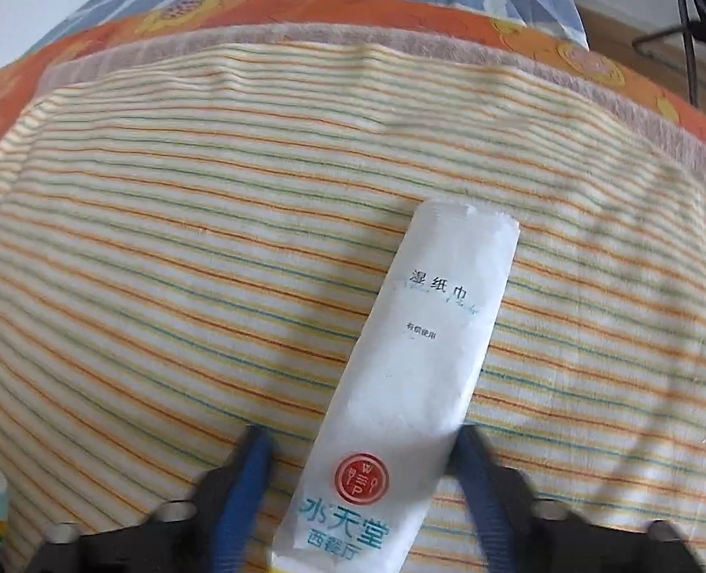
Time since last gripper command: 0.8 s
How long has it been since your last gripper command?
0.8 s
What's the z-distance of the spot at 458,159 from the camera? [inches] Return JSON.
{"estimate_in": 6.6}
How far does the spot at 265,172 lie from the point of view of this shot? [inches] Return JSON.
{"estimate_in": 6.7}
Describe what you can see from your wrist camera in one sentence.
A long white packet with Chinese writing and a round red logo lies on a striped cloth, with the dark blue, blurry fingers of my gripper reaching in at the bottom.
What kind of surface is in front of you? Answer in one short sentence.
It is a soft, pale cloth with thin orange, green and yellow stripes.
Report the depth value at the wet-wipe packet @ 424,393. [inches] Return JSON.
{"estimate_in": 4.4}
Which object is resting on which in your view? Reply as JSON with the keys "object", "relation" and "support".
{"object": "white packet", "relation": "on", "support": "striped cloth"}
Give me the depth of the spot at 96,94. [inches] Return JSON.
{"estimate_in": 9.0}
